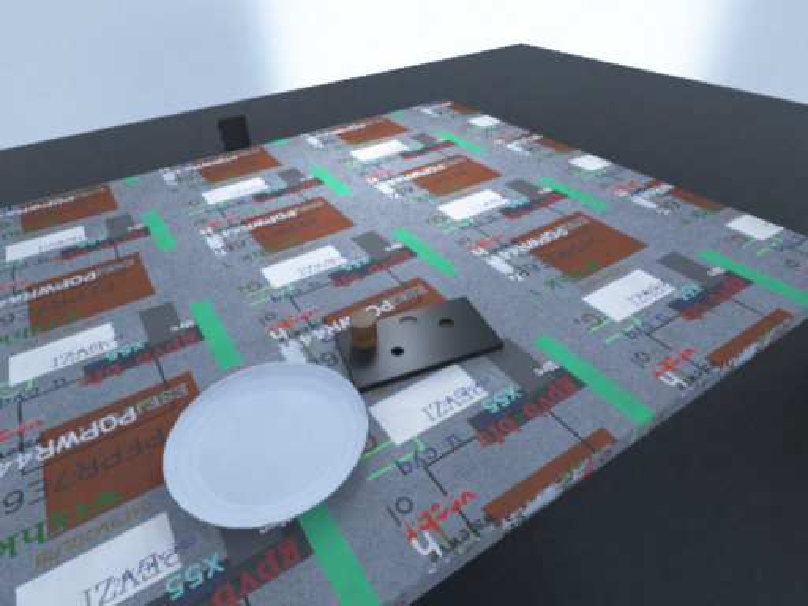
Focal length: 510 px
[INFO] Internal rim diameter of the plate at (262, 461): 19.4 cm
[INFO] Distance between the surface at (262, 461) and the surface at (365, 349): 17.2 cm
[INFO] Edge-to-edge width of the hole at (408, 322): 2.2 cm
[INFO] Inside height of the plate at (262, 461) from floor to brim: 1.5 cm
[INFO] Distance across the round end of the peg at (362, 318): 3.2 cm
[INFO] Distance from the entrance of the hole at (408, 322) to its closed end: 0.3 cm
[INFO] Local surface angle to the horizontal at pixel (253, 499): 2°
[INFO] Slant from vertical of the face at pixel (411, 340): 89°
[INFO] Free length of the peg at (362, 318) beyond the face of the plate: 3.3 cm
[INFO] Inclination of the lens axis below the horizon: 38°
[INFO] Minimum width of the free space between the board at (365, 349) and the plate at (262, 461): 0.7 cm
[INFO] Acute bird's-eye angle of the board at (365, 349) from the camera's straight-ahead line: 71°
